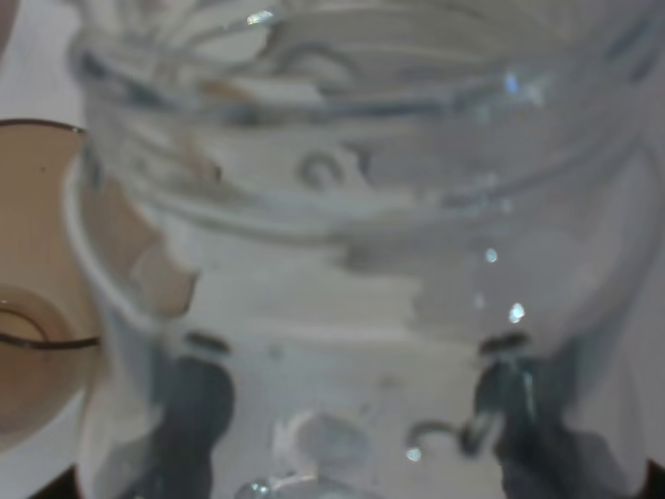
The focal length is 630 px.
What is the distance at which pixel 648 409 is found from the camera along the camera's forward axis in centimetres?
36.6
